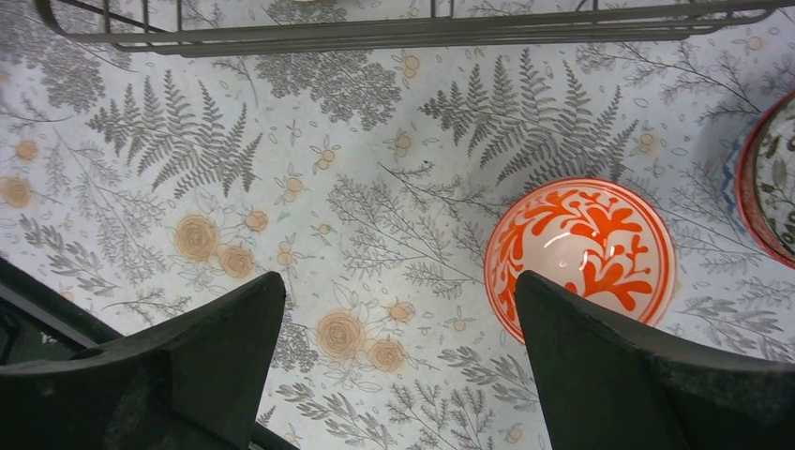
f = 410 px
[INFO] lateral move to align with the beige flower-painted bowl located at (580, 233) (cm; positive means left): -12.9
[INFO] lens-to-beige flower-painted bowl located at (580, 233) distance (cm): 28.9
